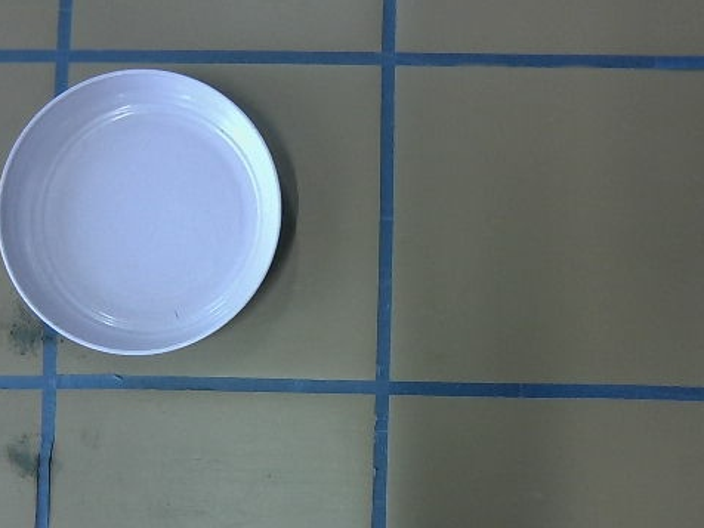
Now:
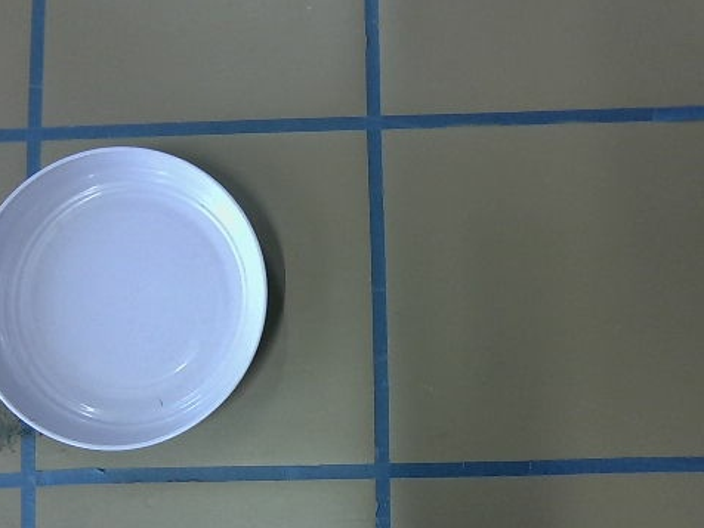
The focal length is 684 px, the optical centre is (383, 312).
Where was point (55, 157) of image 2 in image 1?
[82, 78]
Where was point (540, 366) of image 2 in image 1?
[535, 295]
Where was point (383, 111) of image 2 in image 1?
[397, 48]
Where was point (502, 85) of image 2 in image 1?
[512, 27]
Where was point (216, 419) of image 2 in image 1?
[228, 333]
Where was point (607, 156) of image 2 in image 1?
[608, 100]
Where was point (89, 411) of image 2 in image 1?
[109, 320]
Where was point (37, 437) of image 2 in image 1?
[59, 342]
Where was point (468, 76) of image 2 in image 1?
[480, 17]
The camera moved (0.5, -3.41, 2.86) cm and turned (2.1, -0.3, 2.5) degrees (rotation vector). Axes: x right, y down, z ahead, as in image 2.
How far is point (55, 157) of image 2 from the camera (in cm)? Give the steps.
In image 1: (82, 78)
Lens distortion: small
Corrected for the turn = (82, 78) rotated by (-2.1, 0.3, -2.5) degrees = (80, 119)
Parallax in y = 119 - 157 = -38 px
Pixels from centre = 119 - 312 = -193 px
Depth = (focal length × move down - pixels from centre × move ahead) / parallax = (684 × (-3.41) - (-193) × 2.86) / (-38) = (-2332.44 - (-551.98)) / (-38) = -1780.46 / (-38) = 46.9 cm
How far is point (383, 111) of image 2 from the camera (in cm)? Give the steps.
In image 1: (397, 48)
Lens distortion: small
Corrected for the turn = (397, 48) rotated by (-2.1, 0.3, -2.5) degrees = (390, 76)
Parallax in y = 76 - 111 = -35 px
Pixels from centre = 76 - 312 = -236 px
Depth = (focal length × move down - pixels from centre × move ahead) / parallax = (684 × (-3.41) - (-236) × 2.86) / (-35) = (-2332.44 - (-674.96)) / (-35) = -1657.48 / (-35) = 47.4 cm
